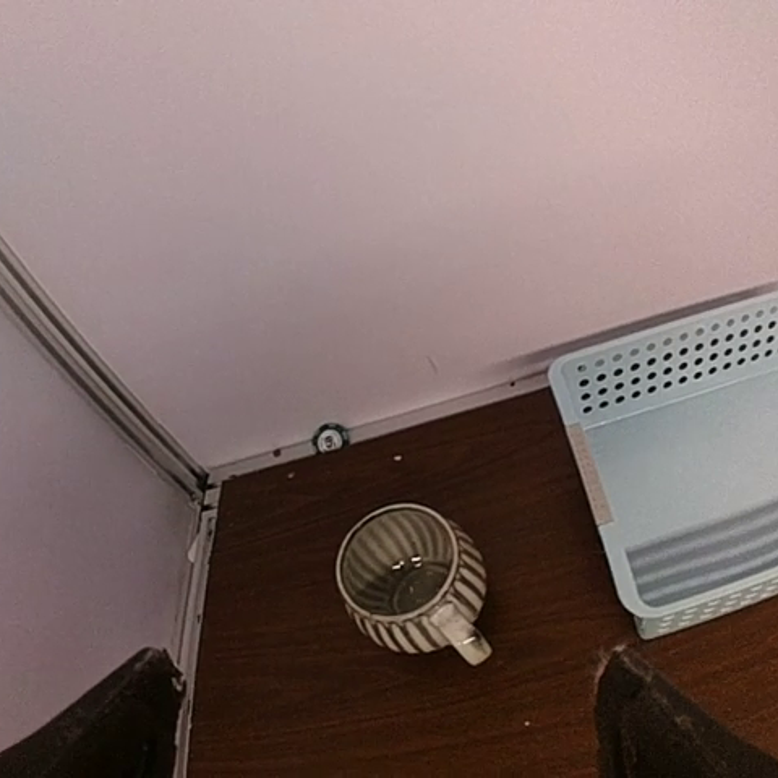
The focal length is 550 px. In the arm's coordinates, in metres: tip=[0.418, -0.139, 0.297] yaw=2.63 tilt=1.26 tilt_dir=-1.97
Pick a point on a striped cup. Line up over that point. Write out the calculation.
Striped cup: pixel (409, 568)
Where the gripper would land: below the image
Gap right in the image ≈ -0.066 m
Gap up in the image ≈ 0.167 m
Image right, in the arm's axes = (cos(yaw), sin(yaw)) = (cos(2.63), sin(2.63)) = (-0.872, 0.490)
Image up, in the arm's axes = (-sin(yaw), cos(yaw)) = (-0.490, -0.872)
Move = gap right * image right + gap up * image up = -0.066 * (-0.872, 0.490) + 0.167 * (-0.490, -0.872) = (-0.024, -0.178) m
Target = tip + move = (0.418, -0.139) + (-0.024, -0.178) = (0.394, -0.317) m
Length of the move = sqrt((-0.024)^2 + (-0.178)^2) = 0.180 m
Lined up before the move (within 0.02 m)? 0.180 >= 0.02, so no
